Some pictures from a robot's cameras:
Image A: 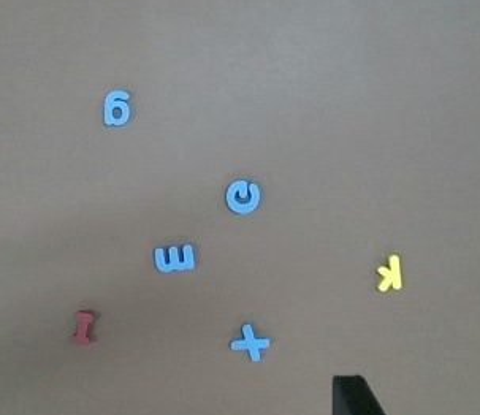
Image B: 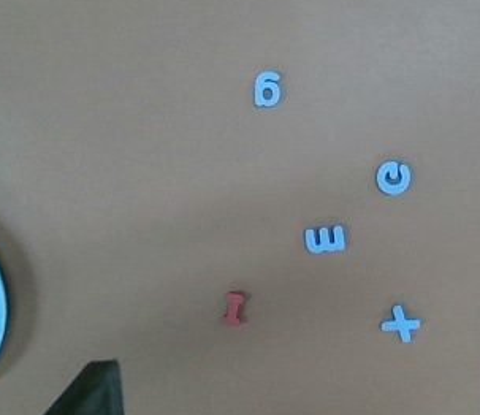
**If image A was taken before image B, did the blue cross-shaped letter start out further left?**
yes

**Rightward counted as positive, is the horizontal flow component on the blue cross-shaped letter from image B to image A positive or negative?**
negative

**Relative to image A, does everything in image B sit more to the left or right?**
right

